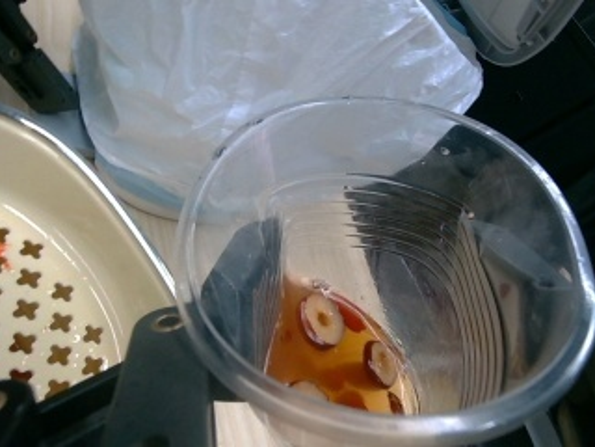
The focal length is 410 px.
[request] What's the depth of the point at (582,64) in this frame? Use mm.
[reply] In this image, the depth of the point at (582,64) is roughly 1238 millimetres.
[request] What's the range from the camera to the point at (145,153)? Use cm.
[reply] Looking through the camera, the point at (145,153) is about 25.6 centimetres away.
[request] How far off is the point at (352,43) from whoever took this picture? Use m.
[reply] Looking through the camera, the point at (352,43) is about 0.195 metres away.
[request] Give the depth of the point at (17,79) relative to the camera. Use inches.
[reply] Along the camera's viewing axis, the point at (17,79) is 10.1 inches out.
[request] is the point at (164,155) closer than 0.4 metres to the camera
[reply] yep
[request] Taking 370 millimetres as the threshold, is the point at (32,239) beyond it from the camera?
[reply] nope
